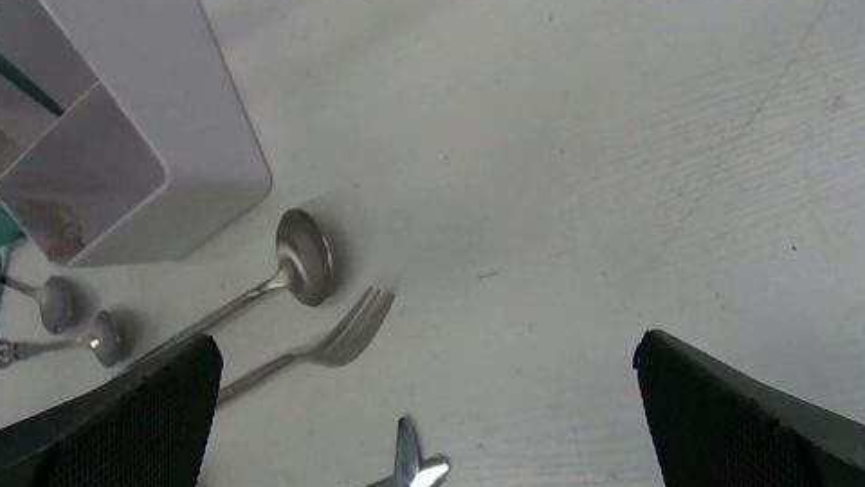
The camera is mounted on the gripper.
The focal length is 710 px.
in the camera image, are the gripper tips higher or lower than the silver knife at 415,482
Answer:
In the camera image, the gripper tips appear higher than the silver knife at 415,482.
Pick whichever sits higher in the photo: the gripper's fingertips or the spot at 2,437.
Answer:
In the photo, the gripper's fingertips appear higher than the spot at 2,437.
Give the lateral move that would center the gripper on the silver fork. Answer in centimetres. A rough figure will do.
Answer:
Approximately 4 centimeters to the left.
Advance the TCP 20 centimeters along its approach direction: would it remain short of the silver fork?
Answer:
Nope
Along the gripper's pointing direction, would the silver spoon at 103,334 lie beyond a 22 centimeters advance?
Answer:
Nope
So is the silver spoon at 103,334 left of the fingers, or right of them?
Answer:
The answer is left.
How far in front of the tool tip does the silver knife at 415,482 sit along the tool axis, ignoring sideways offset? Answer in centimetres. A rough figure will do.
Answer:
Still 5 centimeters.
